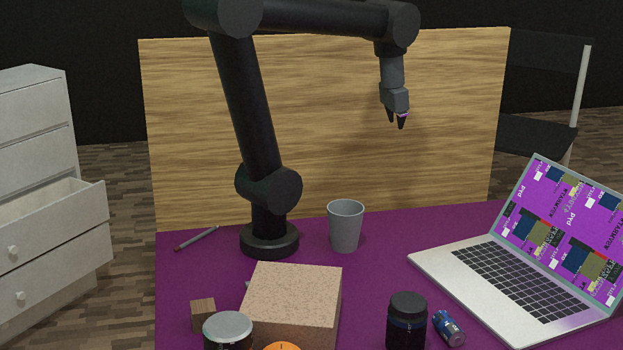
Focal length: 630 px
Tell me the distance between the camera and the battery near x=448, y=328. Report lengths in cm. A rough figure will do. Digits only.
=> 106
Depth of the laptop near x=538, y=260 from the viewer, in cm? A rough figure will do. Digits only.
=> 127
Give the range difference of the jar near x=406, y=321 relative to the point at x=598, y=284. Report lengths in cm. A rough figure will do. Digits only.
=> -16
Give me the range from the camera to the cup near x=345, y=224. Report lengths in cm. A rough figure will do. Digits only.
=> 129
